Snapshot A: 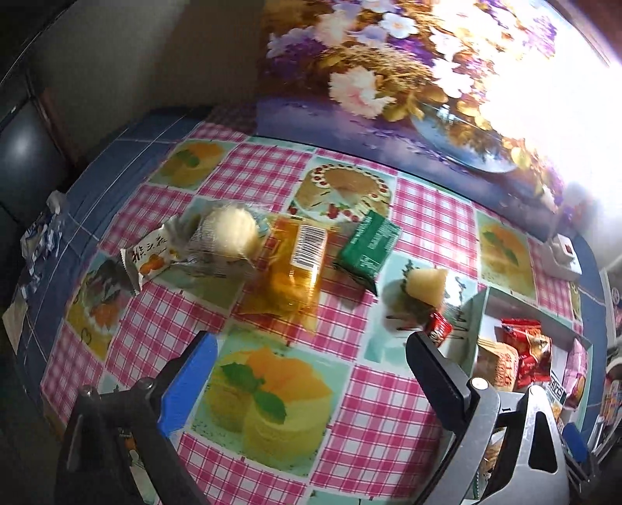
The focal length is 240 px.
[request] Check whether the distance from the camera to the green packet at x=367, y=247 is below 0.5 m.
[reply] Yep
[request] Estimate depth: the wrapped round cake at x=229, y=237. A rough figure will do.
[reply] About 0.21 m
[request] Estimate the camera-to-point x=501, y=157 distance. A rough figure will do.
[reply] About 0.22 m
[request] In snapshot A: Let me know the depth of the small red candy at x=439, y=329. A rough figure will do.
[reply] About 0.20 m
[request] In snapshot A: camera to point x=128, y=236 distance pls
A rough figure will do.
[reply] About 0.26 m
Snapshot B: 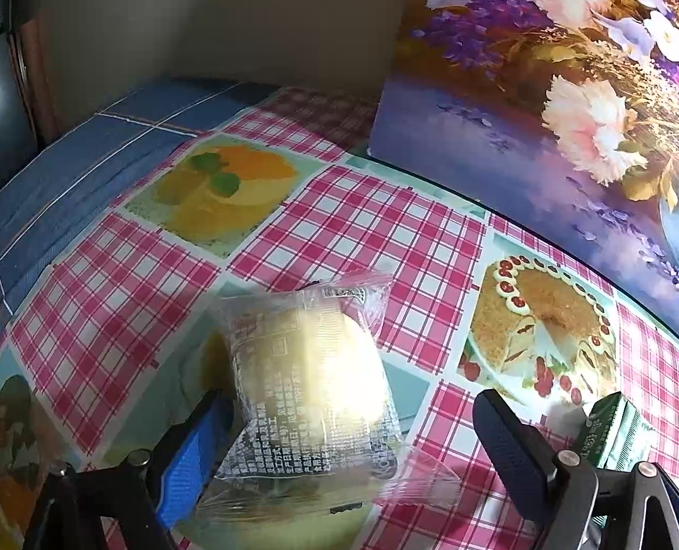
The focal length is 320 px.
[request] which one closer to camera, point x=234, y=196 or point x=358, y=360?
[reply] Point x=358, y=360
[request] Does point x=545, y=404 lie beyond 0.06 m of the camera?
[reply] Yep
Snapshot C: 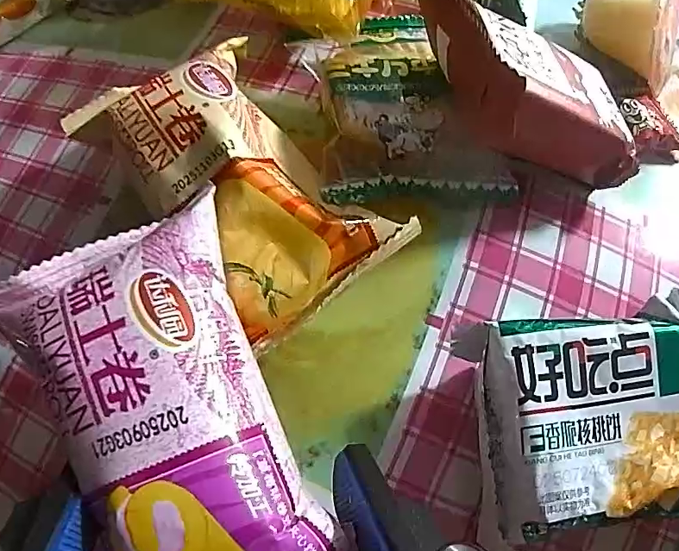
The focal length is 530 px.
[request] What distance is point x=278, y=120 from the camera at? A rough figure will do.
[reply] About 0.18 m
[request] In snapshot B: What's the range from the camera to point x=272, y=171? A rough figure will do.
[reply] About 0.23 m
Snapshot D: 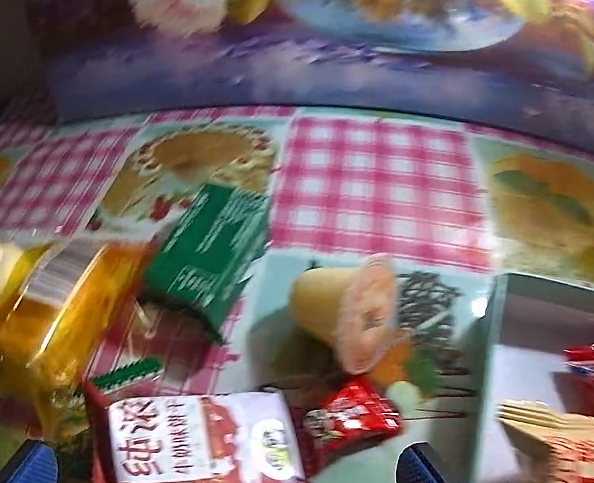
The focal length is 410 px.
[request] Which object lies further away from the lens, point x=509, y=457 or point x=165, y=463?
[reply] Point x=509, y=457
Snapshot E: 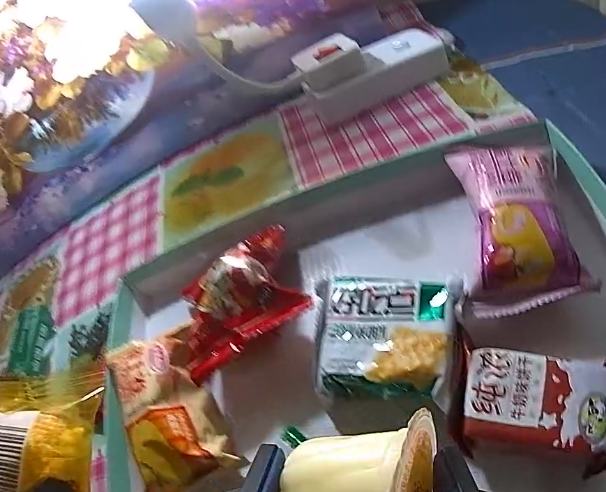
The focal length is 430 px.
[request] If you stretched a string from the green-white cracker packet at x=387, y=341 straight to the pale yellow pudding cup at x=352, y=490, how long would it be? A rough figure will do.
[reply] About 0.10 m
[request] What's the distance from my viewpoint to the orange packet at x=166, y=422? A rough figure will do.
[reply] About 0.19 m
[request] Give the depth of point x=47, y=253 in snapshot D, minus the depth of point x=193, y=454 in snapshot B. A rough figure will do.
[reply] 0.09 m
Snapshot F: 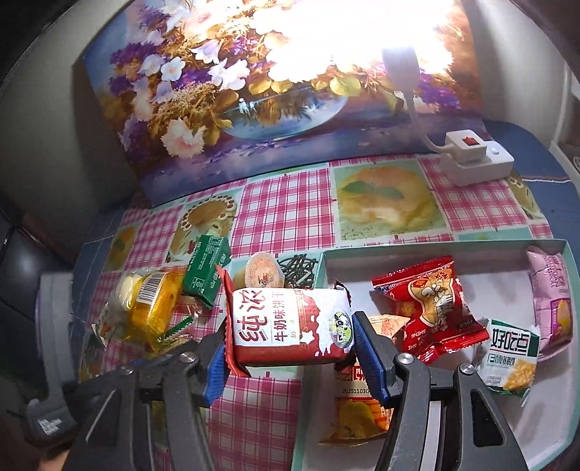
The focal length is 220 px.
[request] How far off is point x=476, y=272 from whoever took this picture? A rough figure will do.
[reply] About 0.16 m
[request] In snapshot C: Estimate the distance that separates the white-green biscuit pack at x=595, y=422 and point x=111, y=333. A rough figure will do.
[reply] About 0.11 m
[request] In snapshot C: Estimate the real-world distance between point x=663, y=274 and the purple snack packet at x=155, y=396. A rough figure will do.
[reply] About 0.17 m
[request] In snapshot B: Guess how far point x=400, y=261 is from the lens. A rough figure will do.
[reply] About 0.18 m
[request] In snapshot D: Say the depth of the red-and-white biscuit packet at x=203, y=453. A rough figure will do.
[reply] About 0.12 m
